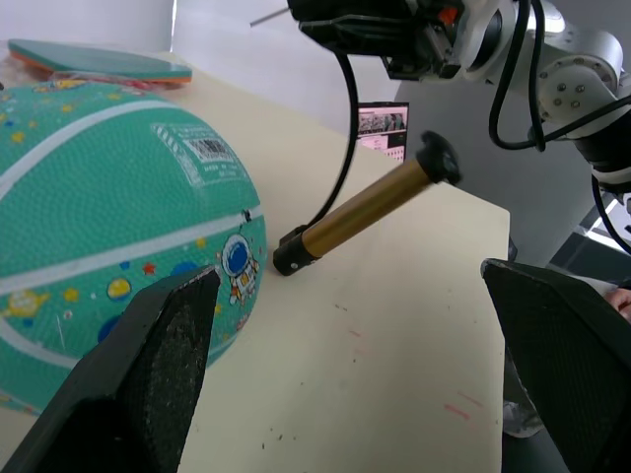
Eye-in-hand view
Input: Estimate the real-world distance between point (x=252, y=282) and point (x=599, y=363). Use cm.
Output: Roughly 15.5 cm
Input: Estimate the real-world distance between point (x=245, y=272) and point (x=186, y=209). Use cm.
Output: Roughly 4.5 cm
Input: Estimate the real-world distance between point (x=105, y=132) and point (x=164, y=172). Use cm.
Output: Roughly 2.5 cm
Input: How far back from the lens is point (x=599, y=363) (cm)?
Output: Roughly 6.2 cm
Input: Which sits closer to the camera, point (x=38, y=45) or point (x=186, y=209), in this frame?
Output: Point (x=186, y=209)
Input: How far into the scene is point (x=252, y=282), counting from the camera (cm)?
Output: Roughly 19.5 cm
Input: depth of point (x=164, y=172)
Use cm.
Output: Roughly 15.4 cm
